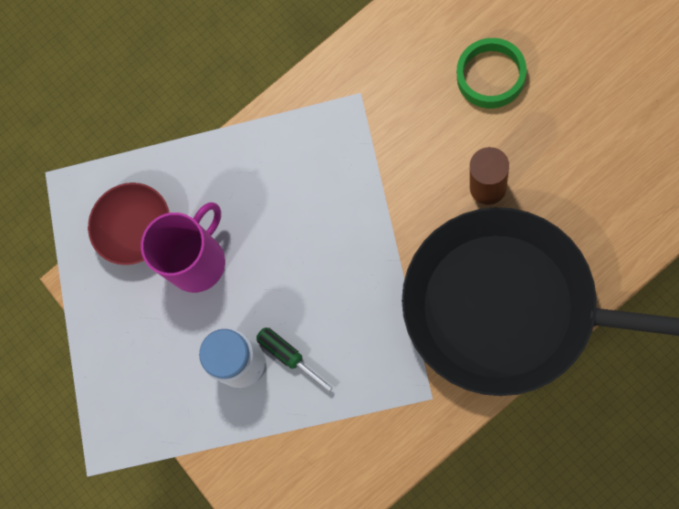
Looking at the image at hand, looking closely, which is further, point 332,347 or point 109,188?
point 109,188

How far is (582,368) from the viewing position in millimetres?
1927

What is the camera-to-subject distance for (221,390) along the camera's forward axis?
50.09 inches

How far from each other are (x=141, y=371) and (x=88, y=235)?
0.651 ft

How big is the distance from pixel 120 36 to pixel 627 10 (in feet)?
4.257

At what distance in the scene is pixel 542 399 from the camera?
6.309ft

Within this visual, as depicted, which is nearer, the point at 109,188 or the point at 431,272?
the point at 431,272

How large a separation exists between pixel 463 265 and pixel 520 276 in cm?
7.5

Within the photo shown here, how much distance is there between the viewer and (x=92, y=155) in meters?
2.177

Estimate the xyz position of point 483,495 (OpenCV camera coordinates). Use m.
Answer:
(0.281, 0.472, 1.894)

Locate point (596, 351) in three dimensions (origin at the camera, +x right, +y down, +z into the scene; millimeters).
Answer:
(512, 194, 1931)

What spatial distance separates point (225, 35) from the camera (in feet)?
7.234

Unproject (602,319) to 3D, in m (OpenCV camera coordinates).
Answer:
(0.322, 0.080, 1.185)

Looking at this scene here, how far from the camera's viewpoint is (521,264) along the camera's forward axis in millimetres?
1256

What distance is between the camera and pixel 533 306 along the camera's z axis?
1241mm

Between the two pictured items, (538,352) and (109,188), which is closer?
(538,352)

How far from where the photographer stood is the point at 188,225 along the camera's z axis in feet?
4.178

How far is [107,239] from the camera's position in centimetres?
133.2

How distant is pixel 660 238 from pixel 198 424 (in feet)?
2.115

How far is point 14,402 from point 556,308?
4.267 feet

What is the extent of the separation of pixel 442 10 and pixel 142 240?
52.8cm
